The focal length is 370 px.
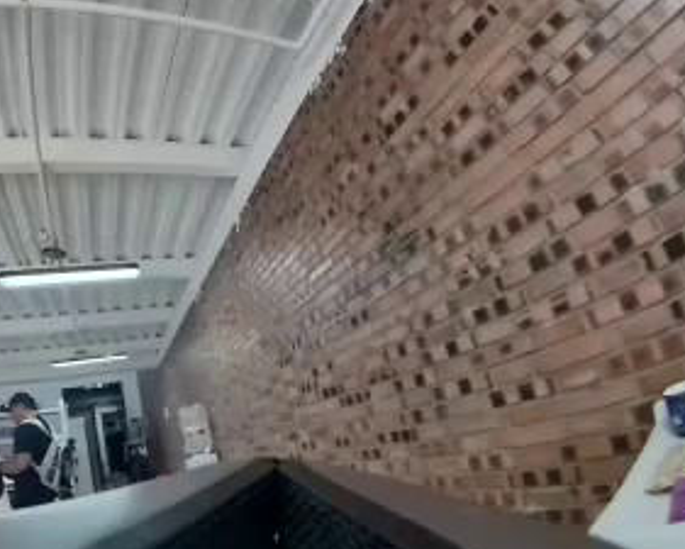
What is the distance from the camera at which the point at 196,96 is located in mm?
1993

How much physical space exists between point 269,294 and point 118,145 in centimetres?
137.4

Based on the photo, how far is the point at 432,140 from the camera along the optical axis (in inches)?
46.18

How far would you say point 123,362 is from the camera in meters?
3.701

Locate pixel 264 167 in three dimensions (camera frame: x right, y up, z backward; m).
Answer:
(-0.458, 0.650, -2.139)

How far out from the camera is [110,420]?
11.286 feet

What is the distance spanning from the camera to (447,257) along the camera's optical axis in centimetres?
116.5

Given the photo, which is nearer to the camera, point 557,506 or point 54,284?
point 557,506

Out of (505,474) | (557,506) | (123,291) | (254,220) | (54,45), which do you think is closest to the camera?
(557,506)

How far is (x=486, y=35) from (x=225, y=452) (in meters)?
3.478

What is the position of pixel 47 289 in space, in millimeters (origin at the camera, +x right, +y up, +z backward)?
(-2810, -137, -2864)

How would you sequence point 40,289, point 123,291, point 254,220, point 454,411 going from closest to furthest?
point 454,411, point 254,220, point 40,289, point 123,291

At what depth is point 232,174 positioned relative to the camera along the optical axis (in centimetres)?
247.8

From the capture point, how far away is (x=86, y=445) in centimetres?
320.5

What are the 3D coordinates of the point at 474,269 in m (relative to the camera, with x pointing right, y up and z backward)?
(0.391, 0.015, -1.091)

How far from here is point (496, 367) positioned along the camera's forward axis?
103.9 cm

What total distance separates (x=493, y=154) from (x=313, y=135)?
960 mm

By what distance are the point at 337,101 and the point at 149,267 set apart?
8.762 ft

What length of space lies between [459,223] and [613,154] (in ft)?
1.531

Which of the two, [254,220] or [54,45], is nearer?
[54,45]

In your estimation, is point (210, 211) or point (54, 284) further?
point (210, 211)

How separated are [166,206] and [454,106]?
2.435 metres

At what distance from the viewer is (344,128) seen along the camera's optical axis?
1.516 m
